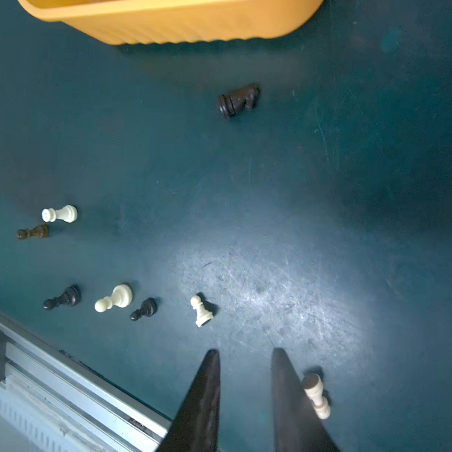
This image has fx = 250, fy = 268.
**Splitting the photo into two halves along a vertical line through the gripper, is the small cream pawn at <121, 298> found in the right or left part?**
left

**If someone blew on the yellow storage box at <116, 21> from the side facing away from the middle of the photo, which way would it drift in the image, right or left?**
right

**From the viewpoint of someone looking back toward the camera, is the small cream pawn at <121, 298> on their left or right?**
right

